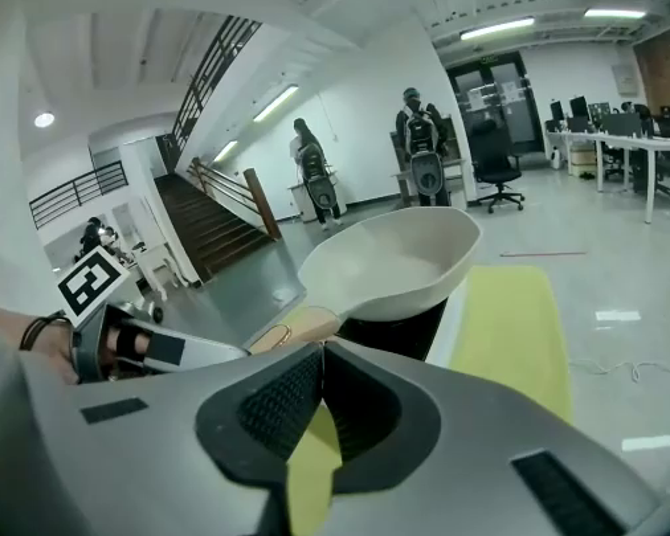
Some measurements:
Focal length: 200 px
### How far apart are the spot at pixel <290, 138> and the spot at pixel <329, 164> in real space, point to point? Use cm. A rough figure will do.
It comes to 105 centimetres.

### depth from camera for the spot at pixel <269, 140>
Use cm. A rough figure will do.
Estimated at 376 centimetres.

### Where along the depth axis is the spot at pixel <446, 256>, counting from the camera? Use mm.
The spot at pixel <446, 256> sits about 351 millimetres away.

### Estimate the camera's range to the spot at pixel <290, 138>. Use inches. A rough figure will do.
Roughly 137 inches.

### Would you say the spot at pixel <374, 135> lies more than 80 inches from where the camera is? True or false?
True

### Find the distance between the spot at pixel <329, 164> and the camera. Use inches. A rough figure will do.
It's about 135 inches away.

